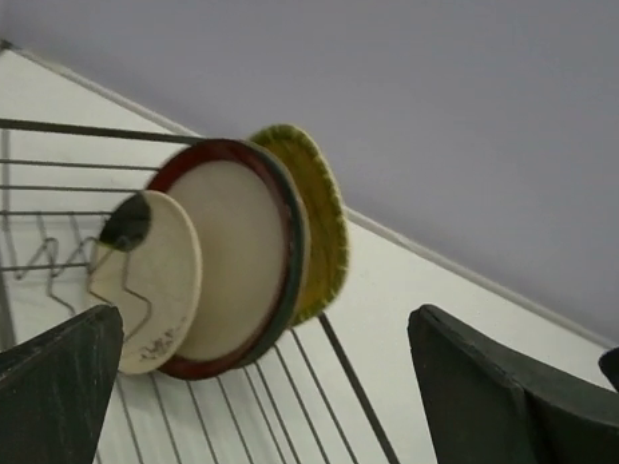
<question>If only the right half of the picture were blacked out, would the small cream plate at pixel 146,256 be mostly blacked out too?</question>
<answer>no</answer>
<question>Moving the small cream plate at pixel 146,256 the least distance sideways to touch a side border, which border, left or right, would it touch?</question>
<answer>left</answer>
